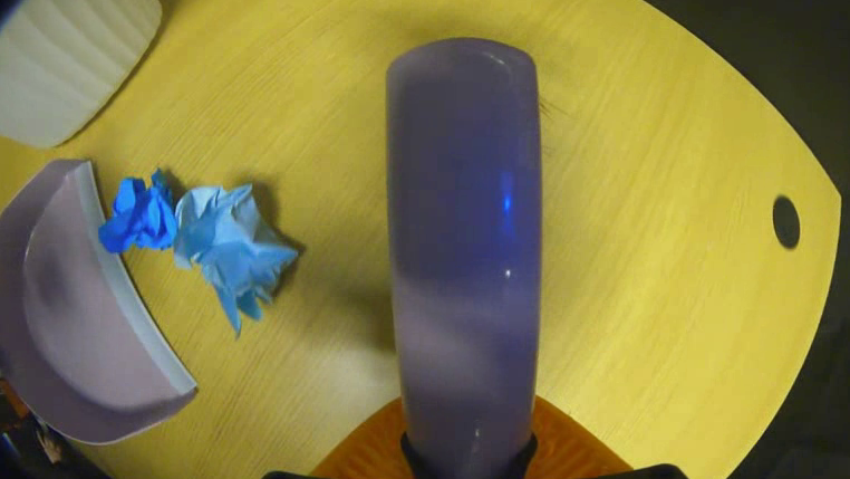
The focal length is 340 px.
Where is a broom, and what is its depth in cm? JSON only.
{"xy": [464, 257], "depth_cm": 7.9}
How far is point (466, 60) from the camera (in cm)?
7.0
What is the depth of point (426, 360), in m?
0.086
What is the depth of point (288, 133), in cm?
16.9
